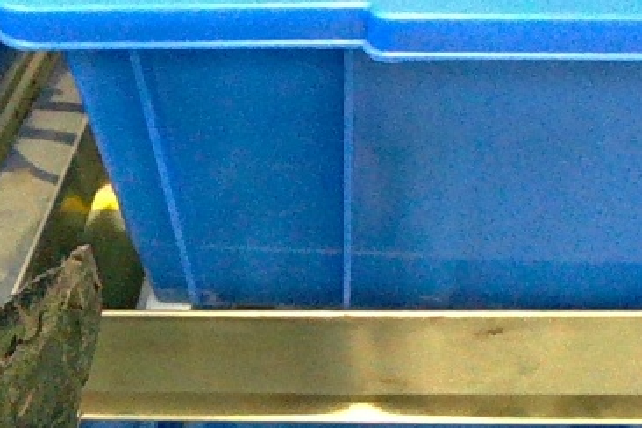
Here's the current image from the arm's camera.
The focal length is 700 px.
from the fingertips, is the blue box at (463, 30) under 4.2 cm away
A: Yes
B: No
B
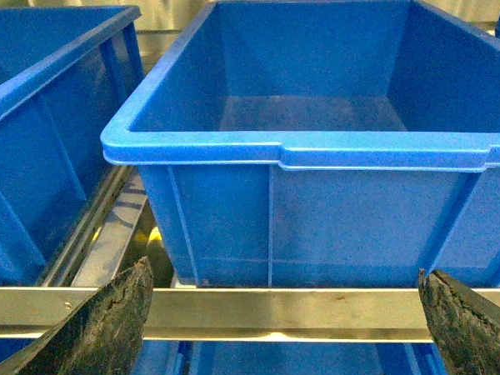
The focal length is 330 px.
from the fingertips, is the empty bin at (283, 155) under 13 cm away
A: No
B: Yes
B
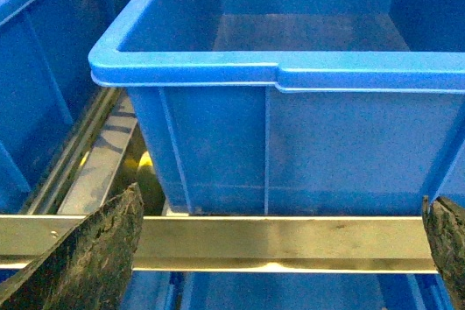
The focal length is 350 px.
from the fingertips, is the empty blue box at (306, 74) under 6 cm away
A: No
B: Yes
A
